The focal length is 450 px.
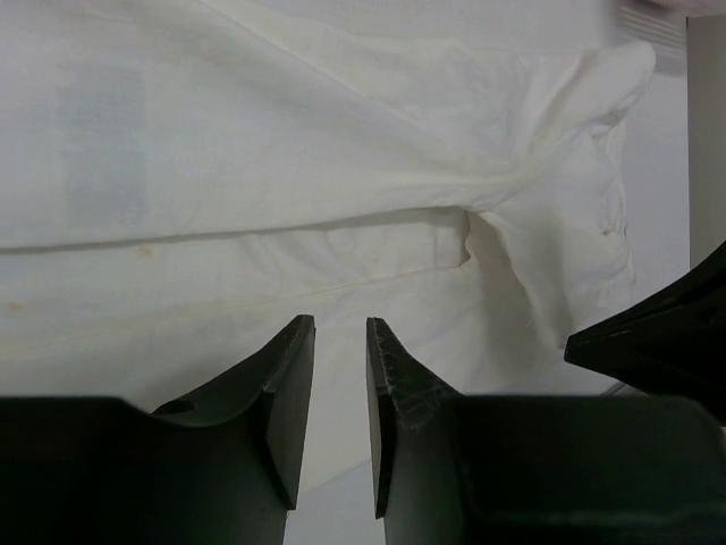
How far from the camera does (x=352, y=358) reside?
257 millimetres

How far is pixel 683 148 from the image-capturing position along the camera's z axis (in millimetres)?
554

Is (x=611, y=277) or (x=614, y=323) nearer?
(x=614, y=323)

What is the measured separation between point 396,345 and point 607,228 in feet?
1.350

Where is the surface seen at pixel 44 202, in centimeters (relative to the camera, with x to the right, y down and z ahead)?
(-11.7, -2.8, 16.6)

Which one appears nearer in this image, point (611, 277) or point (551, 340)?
point (551, 340)

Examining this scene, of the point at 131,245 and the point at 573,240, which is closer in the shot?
the point at 131,245

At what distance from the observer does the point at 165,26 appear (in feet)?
0.616

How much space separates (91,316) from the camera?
17.7 cm

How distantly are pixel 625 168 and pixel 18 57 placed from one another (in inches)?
19.77

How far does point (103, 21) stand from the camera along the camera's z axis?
0.174 metres

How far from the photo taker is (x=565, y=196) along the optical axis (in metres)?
0.387

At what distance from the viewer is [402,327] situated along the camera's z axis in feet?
0.913

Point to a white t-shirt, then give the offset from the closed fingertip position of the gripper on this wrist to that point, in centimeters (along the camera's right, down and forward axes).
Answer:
(284,148), offset (-3.0, -8.1, 7.4)

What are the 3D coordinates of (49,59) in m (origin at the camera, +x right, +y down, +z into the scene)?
(-0.114, -0.081, 0.164)

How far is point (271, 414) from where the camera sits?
86mm

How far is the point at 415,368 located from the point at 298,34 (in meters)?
0.197

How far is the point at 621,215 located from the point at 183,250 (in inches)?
17.29
